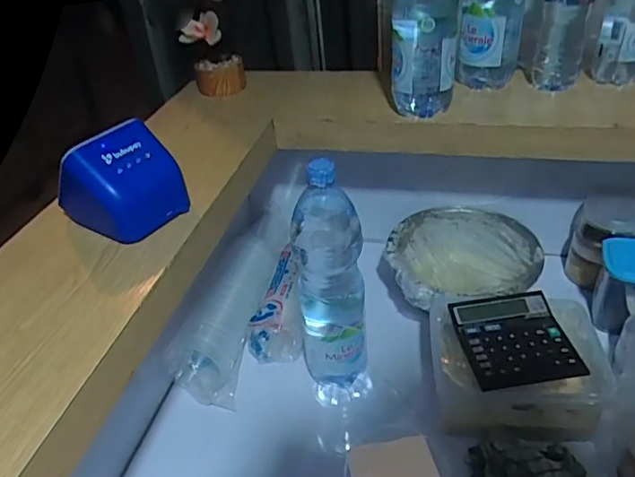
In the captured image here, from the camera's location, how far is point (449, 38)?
641mm

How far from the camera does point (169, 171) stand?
0.556m

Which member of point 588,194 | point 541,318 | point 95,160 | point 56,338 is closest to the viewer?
point 56,338

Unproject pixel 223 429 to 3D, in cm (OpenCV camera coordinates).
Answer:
(-12.8, 26.2, 71.1)

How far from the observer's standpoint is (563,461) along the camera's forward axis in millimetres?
579

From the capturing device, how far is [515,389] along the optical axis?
1.939 ft

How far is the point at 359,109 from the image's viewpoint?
726mm

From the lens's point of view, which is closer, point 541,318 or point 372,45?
point 541,318

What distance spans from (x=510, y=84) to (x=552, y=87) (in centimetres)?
6.0

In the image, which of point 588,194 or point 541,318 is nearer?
point 541,318

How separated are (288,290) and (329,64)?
0.405m

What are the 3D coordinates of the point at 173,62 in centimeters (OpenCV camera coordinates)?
(-26.8, -32.8, 96.6)

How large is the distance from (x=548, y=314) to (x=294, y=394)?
1.170ft

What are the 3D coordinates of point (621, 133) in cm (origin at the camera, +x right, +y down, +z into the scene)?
(37.5, -13.0, 64.2)

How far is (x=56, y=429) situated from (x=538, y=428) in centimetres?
53.0

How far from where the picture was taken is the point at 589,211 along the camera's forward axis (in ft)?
2.677

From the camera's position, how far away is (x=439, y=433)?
66.5 centimetres

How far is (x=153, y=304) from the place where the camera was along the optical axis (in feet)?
1.569

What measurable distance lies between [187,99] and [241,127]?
143 millimetres

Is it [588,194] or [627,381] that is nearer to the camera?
[627,381]

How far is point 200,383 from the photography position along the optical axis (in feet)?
2.424

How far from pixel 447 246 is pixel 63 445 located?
2.049 feet

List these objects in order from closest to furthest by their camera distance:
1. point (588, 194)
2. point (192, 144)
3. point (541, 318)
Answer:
point (541, 318) < point (192, 144) < point (588, 194)
